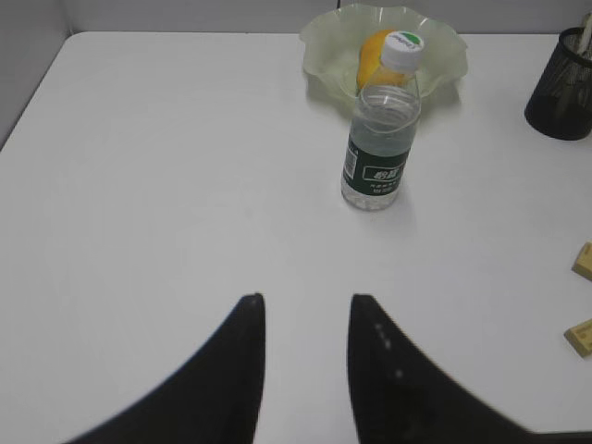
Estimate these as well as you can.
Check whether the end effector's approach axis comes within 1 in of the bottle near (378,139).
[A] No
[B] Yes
A
